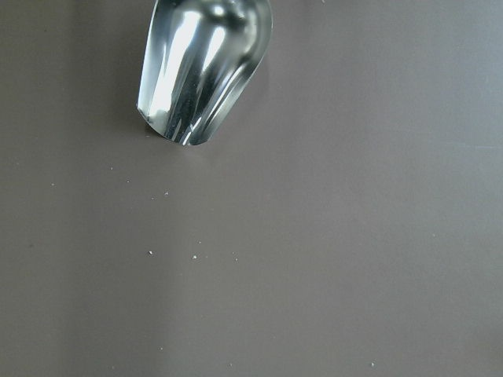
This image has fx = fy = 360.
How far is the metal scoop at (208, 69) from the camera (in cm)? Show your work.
True size ≈ 8.9 cm
Opposite edges: (144, 58), (251, 77)
Size in pixels = √((251 - 144)² + (77 - 58)²) = 109 px
Distance = focal length · true size / size in pixels = 360 · 8.9 / 109 = 29.4 cm
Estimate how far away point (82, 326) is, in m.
0.32
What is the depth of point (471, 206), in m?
0.34
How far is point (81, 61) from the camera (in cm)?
32.6
